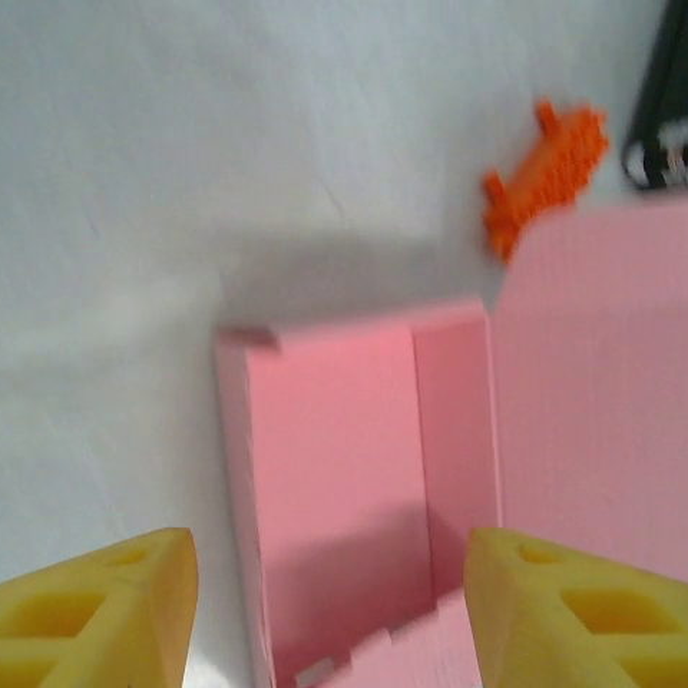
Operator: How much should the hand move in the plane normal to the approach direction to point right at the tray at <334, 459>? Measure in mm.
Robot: right by 3 millimeters; down by 76 millimeters
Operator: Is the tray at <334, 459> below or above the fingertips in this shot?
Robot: above
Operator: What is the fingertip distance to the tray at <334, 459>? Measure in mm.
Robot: approx 148 millimeters
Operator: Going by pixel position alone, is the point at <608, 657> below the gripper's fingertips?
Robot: yes
